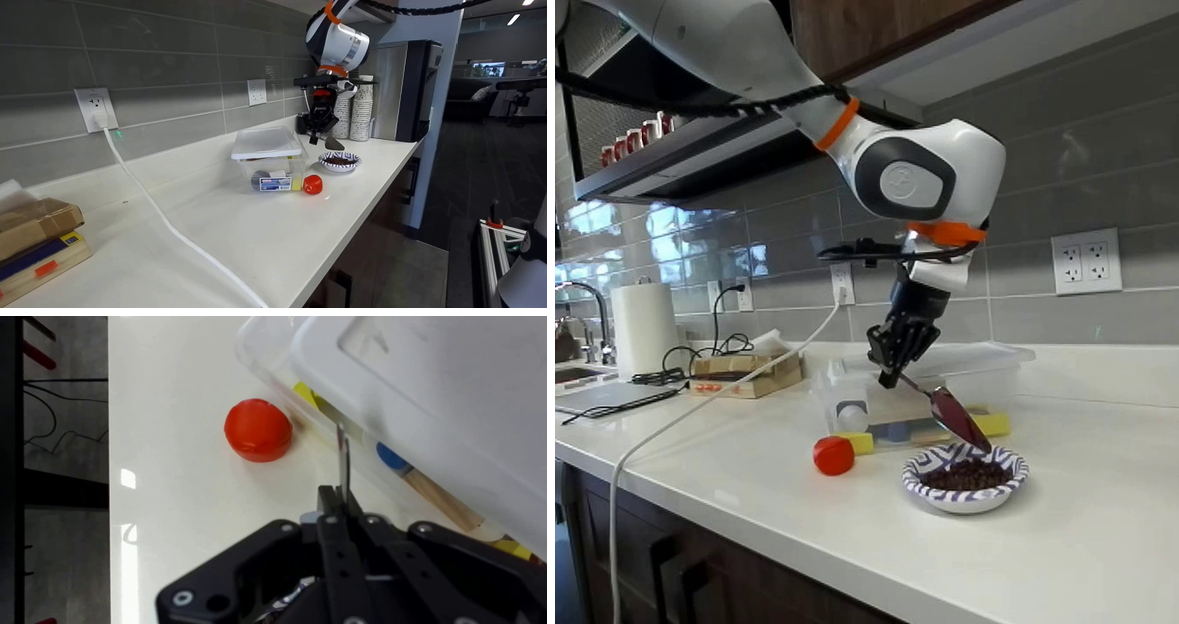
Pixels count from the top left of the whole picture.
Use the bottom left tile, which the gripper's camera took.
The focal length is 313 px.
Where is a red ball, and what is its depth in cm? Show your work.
Pixel: (257, 429)
Edges: (233, 406), (282, 456)
Apparent size = sqrt((282 - 233)**2 + (456 - 406)**2) = 70 px
Actual size ~ 6.1 cm
Distance = focal length * actual size / apparent size = 313 * 6.1 / 70 = 27.3 cm
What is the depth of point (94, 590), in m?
1.168
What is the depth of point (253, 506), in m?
0.292
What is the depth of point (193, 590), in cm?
8.8
